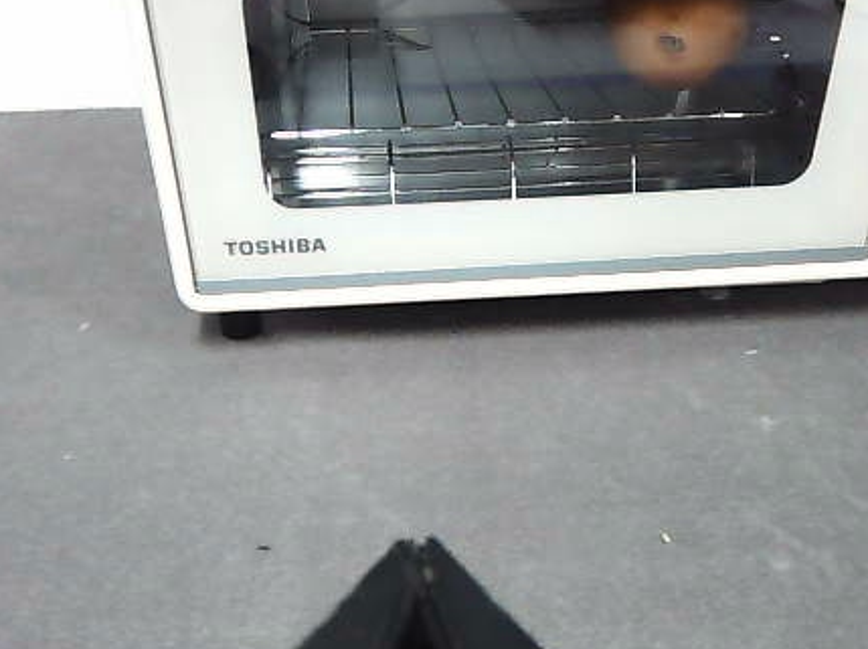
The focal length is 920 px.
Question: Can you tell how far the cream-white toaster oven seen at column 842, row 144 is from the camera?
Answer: about 36.6 cm

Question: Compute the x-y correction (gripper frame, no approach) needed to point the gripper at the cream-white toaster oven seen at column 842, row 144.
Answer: 16.8 cm right / 3.2 cm up

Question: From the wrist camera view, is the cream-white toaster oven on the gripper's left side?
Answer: no

